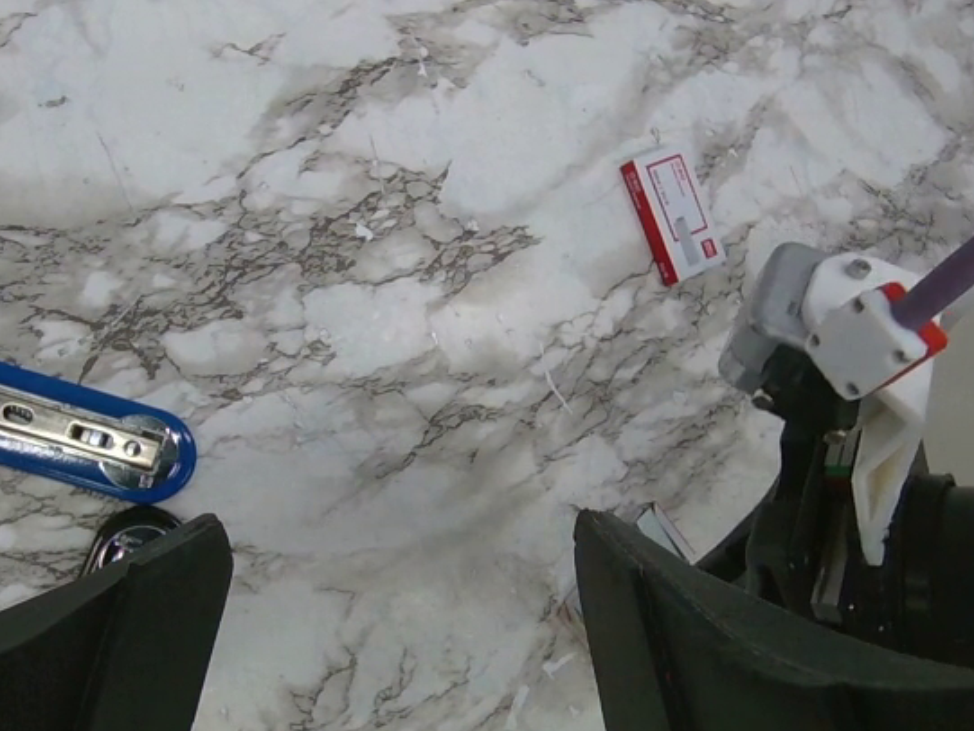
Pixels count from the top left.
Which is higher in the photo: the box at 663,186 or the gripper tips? the box at 663,186
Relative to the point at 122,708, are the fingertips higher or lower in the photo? higher
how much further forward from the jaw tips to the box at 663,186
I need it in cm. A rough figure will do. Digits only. 26
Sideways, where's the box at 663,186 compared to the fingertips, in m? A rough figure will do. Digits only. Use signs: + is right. 0.13
